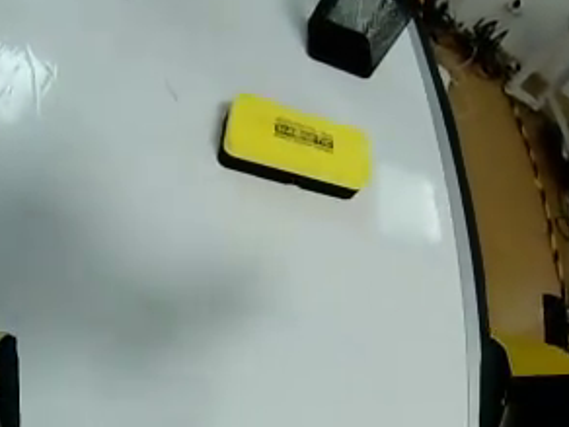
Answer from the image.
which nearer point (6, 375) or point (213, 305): point (6, 375)
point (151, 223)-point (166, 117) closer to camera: point (151, 223)
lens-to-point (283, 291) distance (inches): 10
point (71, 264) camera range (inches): 8
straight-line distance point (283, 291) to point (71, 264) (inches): 5
